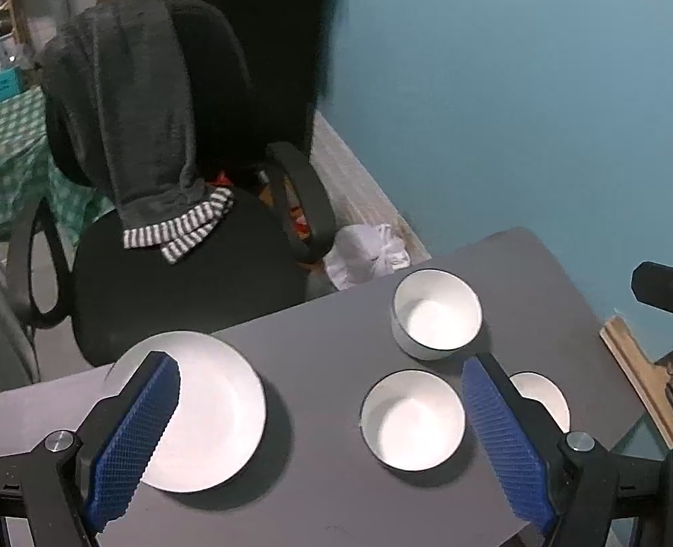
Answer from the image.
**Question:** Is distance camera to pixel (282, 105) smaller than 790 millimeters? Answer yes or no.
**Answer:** No

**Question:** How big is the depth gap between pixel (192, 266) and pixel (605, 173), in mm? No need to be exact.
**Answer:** 303

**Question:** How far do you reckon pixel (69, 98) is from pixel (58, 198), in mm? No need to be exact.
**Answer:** 761

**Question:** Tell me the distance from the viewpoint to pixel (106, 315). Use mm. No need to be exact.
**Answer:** 678

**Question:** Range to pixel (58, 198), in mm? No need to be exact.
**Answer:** 1182

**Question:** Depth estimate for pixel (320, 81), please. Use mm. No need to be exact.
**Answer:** 1111

